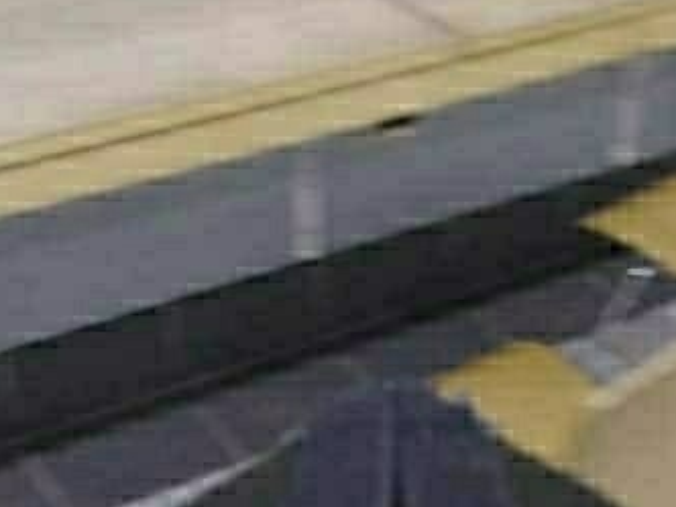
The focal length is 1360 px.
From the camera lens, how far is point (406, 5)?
1.811m

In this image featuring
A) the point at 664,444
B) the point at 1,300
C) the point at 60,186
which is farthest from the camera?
the point at 1,300

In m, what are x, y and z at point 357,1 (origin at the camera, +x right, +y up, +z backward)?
(0.026, 0.334, -1.826)

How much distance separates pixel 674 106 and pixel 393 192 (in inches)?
24.43

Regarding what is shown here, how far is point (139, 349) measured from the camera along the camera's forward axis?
2108mm

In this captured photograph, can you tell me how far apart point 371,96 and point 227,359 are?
695mm

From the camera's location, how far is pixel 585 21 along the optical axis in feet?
5.839

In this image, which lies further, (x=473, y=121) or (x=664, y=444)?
(x=473, y=121)

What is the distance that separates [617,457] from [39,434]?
127.9cm

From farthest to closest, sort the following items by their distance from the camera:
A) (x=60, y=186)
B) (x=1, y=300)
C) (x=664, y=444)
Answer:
(x=1, y=300), (x=60, y=186), (x=664, y=444)

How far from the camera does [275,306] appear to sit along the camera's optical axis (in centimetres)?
220.0

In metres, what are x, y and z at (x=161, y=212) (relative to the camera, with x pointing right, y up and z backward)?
(-0.260, 0.059, -2.023)

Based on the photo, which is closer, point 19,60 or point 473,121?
point 19,60

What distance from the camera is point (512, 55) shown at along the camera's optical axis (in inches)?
68.36

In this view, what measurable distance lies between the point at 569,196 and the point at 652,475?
144.0cm

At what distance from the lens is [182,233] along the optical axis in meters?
2.056

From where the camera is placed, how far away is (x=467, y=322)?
94.03 inches

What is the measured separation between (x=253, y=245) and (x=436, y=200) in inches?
13.51

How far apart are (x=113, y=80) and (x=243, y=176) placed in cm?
46.8

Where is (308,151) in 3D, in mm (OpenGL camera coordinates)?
(-46, 155, -2101)

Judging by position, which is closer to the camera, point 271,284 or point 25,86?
point 25,86

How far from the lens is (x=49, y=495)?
6.536 feet

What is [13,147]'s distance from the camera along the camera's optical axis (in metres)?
1.472
